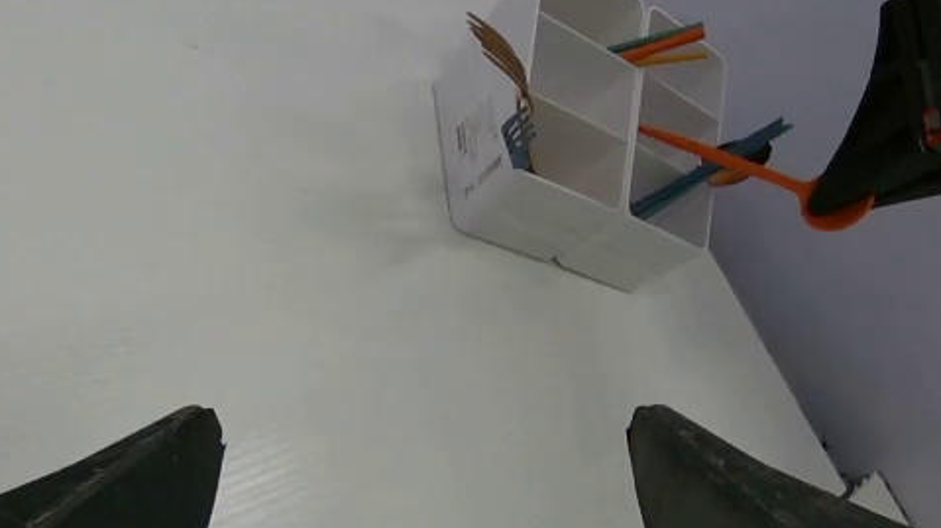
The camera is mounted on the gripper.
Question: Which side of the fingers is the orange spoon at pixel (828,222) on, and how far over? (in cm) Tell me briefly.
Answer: 22.6 cm right or so.

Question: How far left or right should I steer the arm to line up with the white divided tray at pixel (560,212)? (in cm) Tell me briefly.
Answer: Approximately 7.6 cm right.

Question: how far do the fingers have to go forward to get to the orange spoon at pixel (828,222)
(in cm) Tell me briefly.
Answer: About 25.3 cm along the axis.

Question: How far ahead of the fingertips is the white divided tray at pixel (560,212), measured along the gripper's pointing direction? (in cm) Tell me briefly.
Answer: 29.9 cm more.

